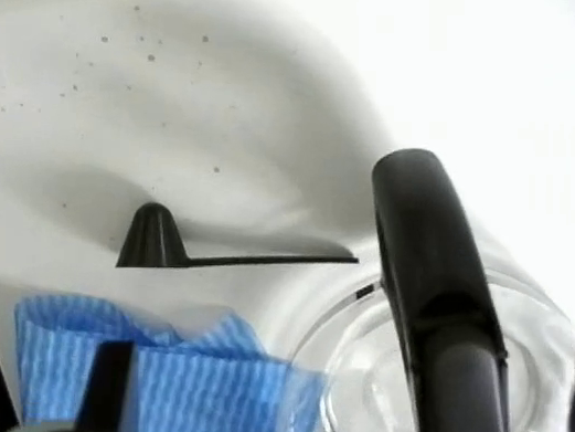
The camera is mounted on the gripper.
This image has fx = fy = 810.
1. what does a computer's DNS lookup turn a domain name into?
An IP address
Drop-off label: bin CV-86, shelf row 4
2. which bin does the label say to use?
The label says bin CV-86.
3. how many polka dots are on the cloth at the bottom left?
The cloth has ridged stripes, not polka dots.
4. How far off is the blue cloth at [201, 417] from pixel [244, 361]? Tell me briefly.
Roughly 1.6 inches in a straight line.
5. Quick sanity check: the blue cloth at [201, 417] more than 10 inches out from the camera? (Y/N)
Y
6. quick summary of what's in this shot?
A wrinkled cloth, a clear see-through item and some dark parts sit on or above a pale, speckled surface.
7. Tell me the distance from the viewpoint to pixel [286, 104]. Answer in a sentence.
It's about 14.3 inches away.
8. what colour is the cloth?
The cloth is blue.
